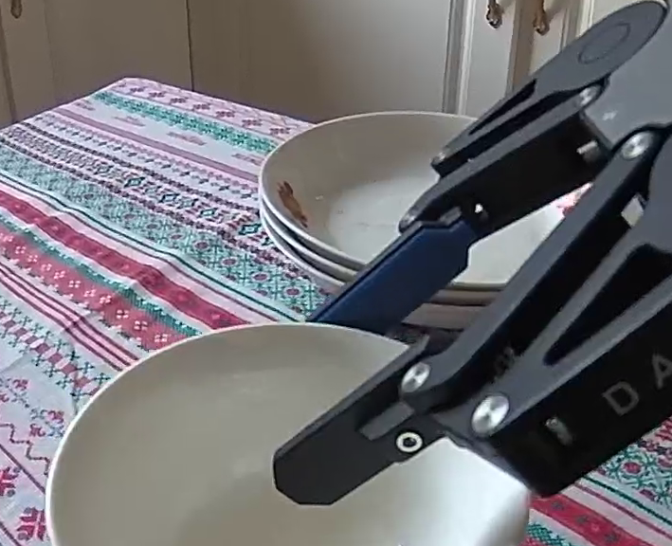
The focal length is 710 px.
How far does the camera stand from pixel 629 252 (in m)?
0.10

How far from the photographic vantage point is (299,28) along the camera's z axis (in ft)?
3.60

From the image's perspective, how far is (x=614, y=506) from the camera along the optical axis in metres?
0.23

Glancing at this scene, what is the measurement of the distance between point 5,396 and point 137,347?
0.06m

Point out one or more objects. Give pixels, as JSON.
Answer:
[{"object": "wide white bowl", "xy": [284, 506]}]

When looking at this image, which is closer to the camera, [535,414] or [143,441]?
[535,414]

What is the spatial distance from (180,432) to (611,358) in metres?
0.12

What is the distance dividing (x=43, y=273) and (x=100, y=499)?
0.23 meters

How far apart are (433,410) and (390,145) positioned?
1.008 ft

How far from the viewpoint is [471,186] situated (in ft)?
0.60

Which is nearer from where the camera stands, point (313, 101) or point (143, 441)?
point (143, 441)

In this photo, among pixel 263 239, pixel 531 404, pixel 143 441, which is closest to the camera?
pixel 531 404

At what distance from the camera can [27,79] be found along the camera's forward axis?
1.02 m

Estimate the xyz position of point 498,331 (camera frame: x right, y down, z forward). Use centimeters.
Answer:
(2.8, 1.0, 12.2)

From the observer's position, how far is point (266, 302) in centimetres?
33.1

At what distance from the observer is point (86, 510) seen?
14.8 centimetres

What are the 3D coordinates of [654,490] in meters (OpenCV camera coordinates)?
(0.122, 0.077, 0.238)

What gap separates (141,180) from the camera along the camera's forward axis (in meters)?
0.45
